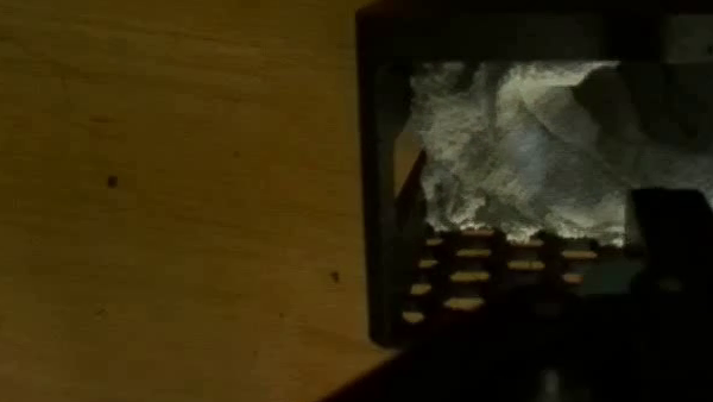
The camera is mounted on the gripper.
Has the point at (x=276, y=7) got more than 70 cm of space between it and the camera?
nope
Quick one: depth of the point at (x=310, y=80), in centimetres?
Somewhere near 33.1 cm.
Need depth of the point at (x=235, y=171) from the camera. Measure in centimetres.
Maybe 34.8 cm.
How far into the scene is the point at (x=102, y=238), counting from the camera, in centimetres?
Around 36.8 cm.
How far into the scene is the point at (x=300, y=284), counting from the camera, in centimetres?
Somewhere near 35.8 cm.
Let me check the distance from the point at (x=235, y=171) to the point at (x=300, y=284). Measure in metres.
They're about 0.051 m apart.
